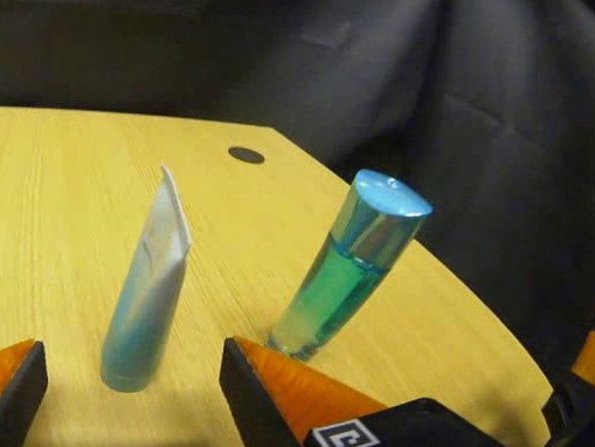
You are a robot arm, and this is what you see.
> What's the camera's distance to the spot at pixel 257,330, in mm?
approximately 241 millimetres
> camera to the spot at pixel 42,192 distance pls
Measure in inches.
approximately 10.5 inches
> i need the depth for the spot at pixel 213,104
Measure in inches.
approximately 23.5 inches
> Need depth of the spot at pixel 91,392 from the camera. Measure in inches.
approximately 5.9 inches
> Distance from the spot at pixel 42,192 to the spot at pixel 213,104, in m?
approximately 0.394 metres
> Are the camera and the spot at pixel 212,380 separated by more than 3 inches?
yes
